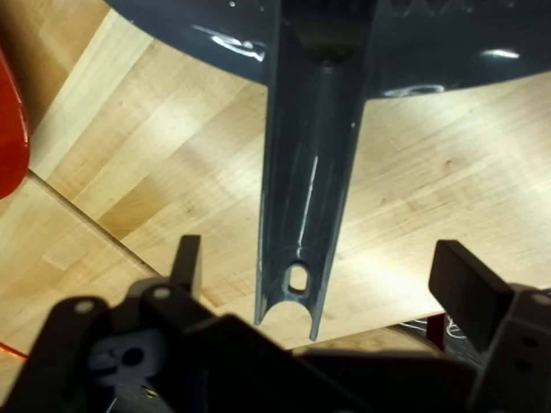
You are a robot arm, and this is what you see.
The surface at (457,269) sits 0.15 m from the camera.
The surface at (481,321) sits 0.13 m from the camera.
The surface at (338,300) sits 0.32 m from the camera.
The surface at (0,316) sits 0.56 m from the camera.
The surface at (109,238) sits 0.36 m from the camera.
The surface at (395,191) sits 0.24 m from the camera.
